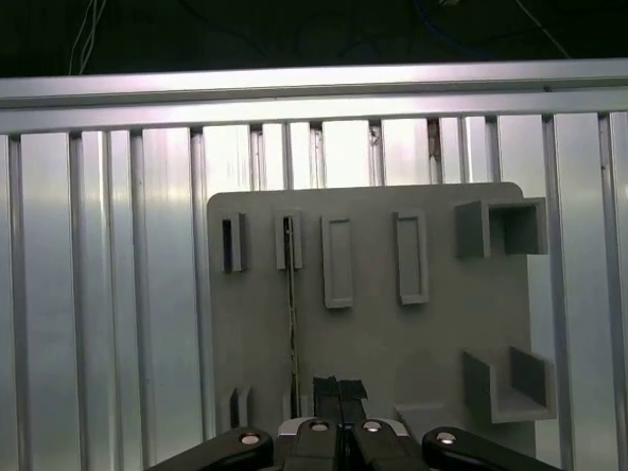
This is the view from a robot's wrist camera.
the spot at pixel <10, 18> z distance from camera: 110 cm.
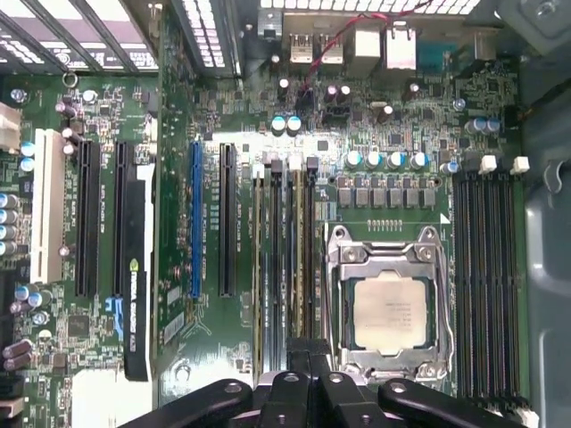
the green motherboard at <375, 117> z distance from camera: 22 cm.
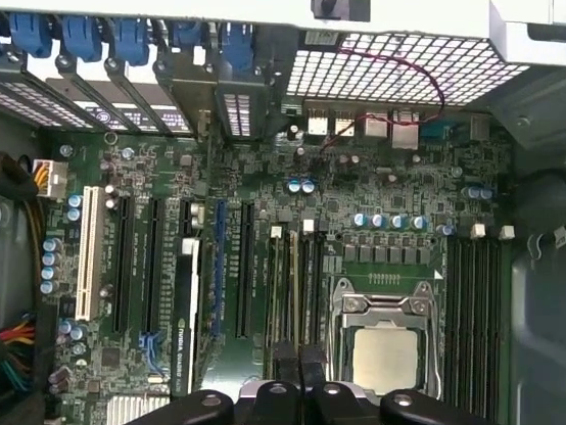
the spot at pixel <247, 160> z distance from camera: 28 cm.
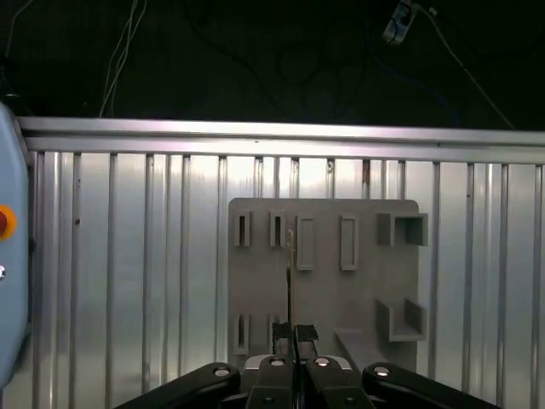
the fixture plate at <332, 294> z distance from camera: 37 cm.
